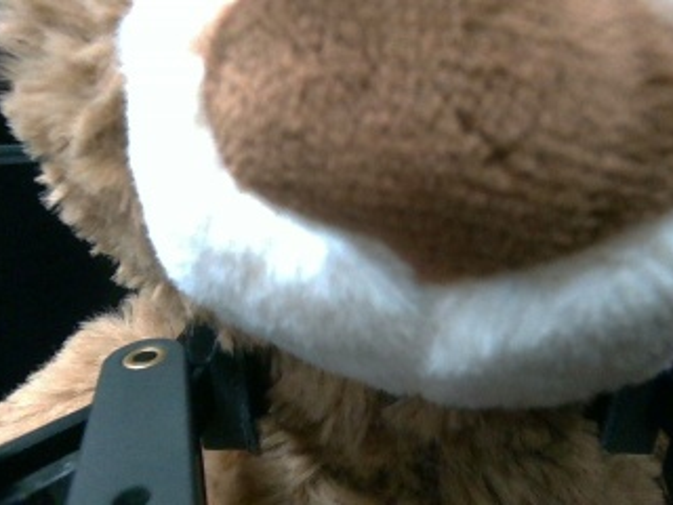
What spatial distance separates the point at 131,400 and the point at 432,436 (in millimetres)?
44

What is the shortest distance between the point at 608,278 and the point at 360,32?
0.037 m

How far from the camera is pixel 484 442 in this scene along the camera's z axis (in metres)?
0.069

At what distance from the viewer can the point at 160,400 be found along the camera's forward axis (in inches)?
2.51

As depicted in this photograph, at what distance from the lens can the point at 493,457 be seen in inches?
2.74

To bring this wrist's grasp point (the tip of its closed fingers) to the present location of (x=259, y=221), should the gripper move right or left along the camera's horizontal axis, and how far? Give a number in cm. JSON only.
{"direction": "left", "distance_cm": 2.5}

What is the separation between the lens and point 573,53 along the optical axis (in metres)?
0.044

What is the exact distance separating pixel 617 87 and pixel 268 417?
6.9 centimetres

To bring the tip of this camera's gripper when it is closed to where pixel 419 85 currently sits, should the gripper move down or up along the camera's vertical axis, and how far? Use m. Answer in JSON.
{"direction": "up", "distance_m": 0.024}

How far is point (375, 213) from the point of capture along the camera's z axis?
0.165 feet

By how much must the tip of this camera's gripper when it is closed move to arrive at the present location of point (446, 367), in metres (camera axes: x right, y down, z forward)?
(-0.002, 0.008, -0.056)

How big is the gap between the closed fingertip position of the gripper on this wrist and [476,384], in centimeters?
5.6

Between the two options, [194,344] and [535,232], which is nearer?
[535,232]

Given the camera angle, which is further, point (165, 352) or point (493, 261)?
point (165, 352)

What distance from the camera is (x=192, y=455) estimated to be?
0.183ft

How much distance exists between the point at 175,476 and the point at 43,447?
28mm

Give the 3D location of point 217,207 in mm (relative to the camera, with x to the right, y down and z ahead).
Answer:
(-15, -6, 58)

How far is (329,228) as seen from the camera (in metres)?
0.053

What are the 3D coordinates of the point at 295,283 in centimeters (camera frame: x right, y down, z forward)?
(-0.5, 0.4, 5.6)

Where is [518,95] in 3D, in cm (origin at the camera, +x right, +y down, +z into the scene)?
(1.8, -1.6, 4.4)

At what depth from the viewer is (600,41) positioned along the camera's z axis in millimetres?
44

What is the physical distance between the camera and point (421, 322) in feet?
0.183

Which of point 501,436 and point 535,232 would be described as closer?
point 535,232

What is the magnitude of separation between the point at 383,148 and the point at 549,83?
0.018 m
